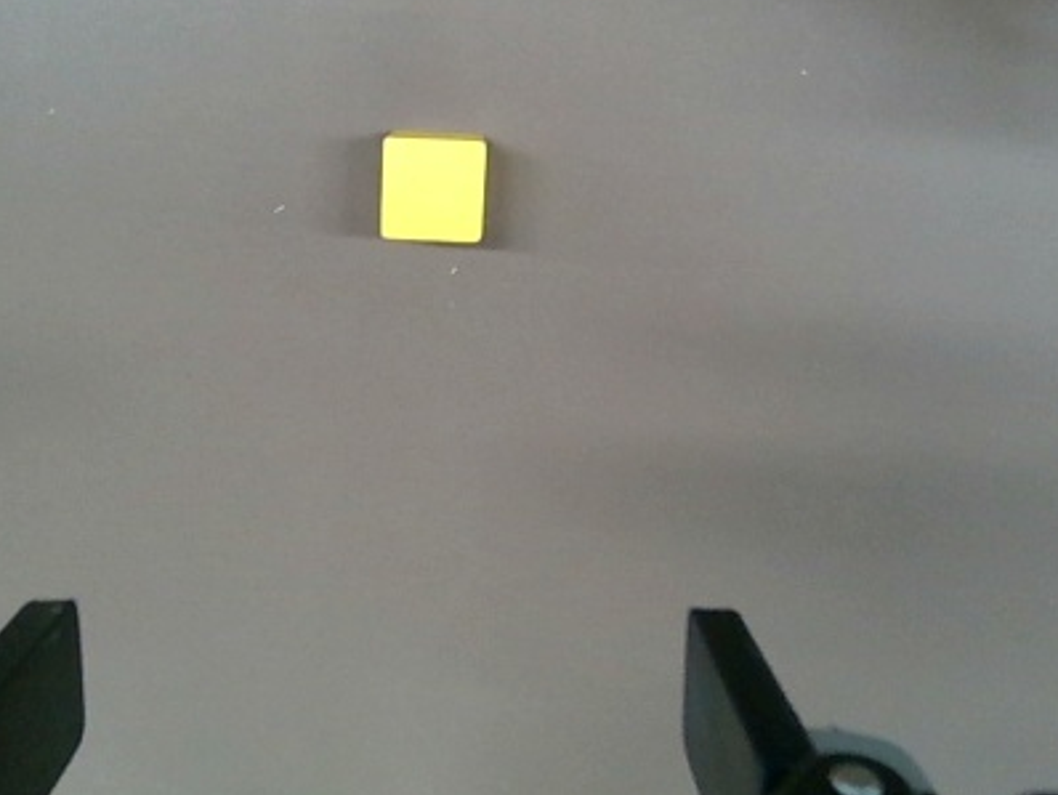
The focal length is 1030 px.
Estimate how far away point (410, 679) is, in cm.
61.0
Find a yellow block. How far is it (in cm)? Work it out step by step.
Pixel: (431, 187)
Endpoints: (434, 134), (434, 243)
Apparent size = 243 - 134 = 109 px
Physical size ~ 5.3 cm
Distance from the camera = focal length * physical size / apparent size = 1030 * 5.3 / 109 = 50.1 cm
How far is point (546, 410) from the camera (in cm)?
57.6
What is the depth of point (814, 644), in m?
0.599
